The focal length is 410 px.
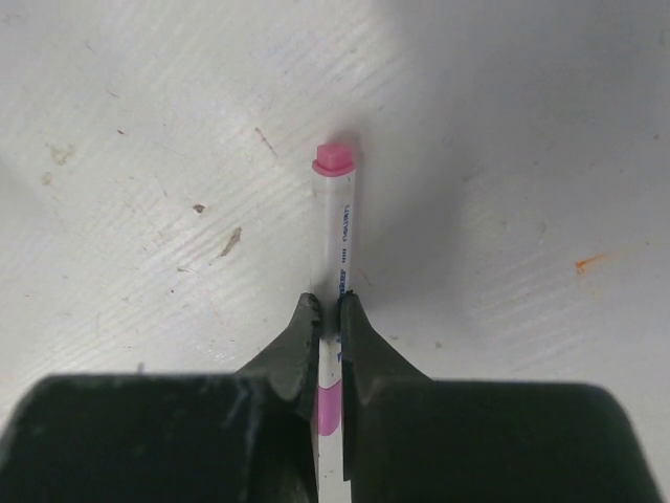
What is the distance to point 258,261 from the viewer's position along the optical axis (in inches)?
5.90

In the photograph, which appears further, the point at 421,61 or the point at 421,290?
the point at 421,290

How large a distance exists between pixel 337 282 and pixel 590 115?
8.7 cm

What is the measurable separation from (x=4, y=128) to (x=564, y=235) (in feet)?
0.630

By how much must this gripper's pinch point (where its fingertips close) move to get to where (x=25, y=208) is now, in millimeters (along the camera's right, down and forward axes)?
(-120, -36, 8)

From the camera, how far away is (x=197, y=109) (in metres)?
0.127

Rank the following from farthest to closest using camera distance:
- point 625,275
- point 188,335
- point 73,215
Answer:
point 188,335 → point 73,215 → point 625,275

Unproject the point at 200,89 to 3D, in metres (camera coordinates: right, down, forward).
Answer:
(-0.041, -0.050, 0.123)

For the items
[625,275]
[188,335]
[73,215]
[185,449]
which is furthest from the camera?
[188,335]

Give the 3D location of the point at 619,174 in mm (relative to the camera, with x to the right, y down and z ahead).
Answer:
(79, -22, 113)

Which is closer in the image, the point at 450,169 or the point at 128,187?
the point at 450,169

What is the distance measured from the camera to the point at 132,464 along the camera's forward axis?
30 millimetres

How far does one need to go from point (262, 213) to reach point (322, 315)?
4.4 centimetres

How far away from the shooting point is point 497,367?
0.153 meters

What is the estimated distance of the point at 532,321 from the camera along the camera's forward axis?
0.141 meters

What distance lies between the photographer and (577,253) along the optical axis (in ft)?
0.415

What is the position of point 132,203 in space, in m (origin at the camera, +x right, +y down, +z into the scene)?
(-0.075, -0.018, 0.148)

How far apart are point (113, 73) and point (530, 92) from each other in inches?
4.85

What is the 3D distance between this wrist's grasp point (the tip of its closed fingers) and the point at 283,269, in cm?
2.2

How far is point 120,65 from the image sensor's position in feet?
0.407

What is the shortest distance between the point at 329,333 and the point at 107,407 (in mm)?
112

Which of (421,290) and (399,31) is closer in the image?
(399,31)

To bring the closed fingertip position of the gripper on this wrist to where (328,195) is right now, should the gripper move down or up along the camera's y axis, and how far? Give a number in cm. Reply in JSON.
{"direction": "up", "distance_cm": 3.5}

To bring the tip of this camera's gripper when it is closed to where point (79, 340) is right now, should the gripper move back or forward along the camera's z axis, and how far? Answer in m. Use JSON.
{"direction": "forward", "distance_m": 0.041}

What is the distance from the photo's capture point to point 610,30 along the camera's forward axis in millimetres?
98

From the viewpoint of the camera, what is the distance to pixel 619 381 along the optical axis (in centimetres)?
14.7

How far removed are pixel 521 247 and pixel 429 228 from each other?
30 millimetres
